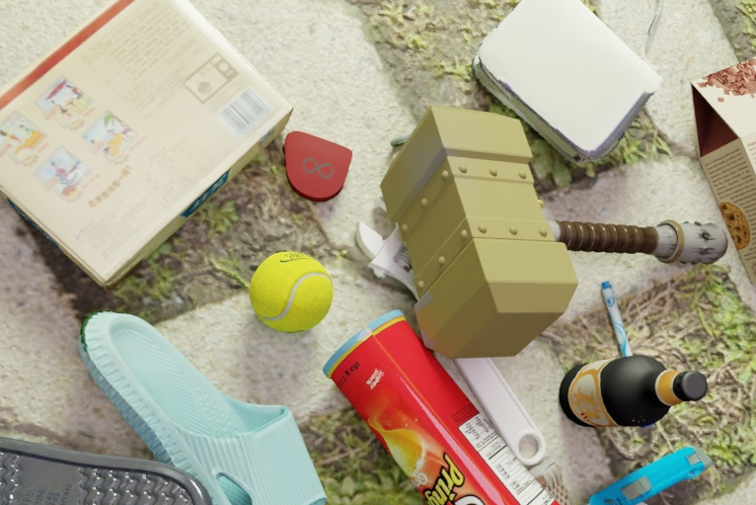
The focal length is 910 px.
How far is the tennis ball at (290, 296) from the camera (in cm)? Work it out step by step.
Edge pixels: (248, 291), (333, 291)
Physical span: about 6.8 cm
Span in the image = 333 - 248 = 85 px
Depth = focal length * physical span / span in the image = 910 * 6.8 / 85 = 72.8 cm
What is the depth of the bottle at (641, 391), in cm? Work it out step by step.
Edge pixels: (559, 391), (707, 391)
Physical span: about 12.3 cm
Span in the image = 707 - 559 = 148 px
Depth = focal length * physical span / span in the image = 910 * 12.3 / 148 = 75.6 cm
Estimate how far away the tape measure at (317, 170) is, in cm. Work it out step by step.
Edge pixels: (282, 148), (348, 171)
Physical span: about 5.9 cm
Span in the image = sqrt((348 - 282)^2 + (171 - 148)^2) = 70 px
Depth = focal length * physical span / span in the image = 910 * 5.9 / 70 = 76.7 cm
